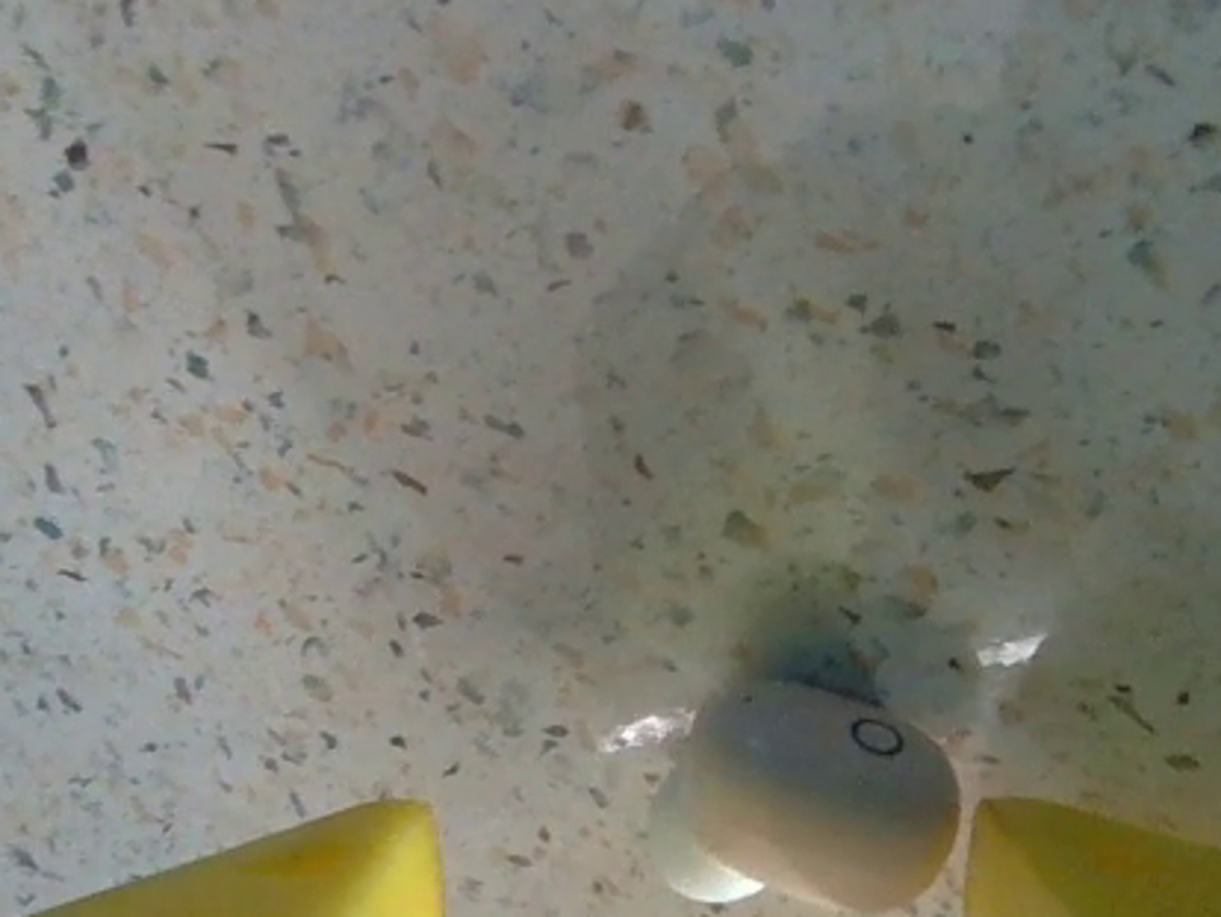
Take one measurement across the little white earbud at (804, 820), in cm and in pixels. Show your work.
Actual size ≈ 1.5 cm
Edges: (800, 897), (812, 688)
Apparent size = sqrt((812 - 800)^2 + (897 - 688)^2) = 209 px
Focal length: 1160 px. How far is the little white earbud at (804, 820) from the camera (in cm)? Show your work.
Depth = focal length * actual size / apparent size = 1160 * 1.5 / 209 = 8.3 cm
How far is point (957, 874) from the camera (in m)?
0.099
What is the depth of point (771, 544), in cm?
9.1
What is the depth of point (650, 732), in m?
0.103
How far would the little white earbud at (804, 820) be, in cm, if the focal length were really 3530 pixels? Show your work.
Depth = focal length * actual size / apparent size = 3530 * 1.5 / 209 = 25.3 cm
